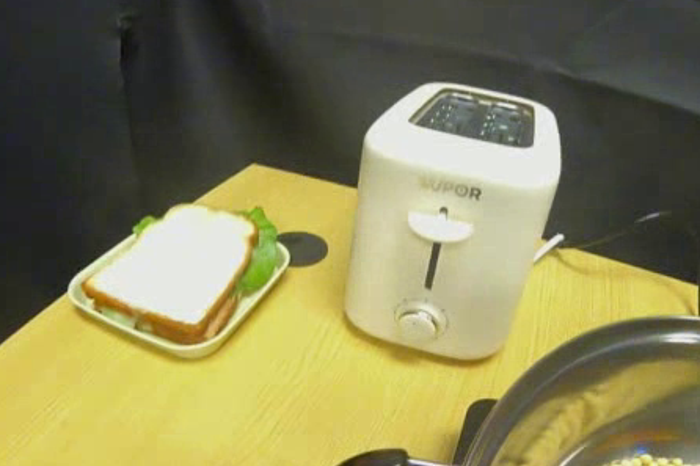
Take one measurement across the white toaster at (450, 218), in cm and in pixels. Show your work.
Actual span ≈ 11.2 cm
Endpoints: (358, 195), (541, 241)
Span in the image = √((541 - 358)² + (241 - 195)²) = 189 px
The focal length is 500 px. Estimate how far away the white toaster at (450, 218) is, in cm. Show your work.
Depth = focal length × actual span / span in the image = 500 × 11.2 / 189 = 29.6 cm
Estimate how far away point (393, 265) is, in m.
0.305
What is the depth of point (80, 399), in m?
0.263
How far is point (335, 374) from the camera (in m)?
0.322
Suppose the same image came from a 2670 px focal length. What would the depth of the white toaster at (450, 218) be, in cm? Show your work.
Depth = focal length × actual span / span in the image = 2670 × 11.2 / 189 = 158.2 cm
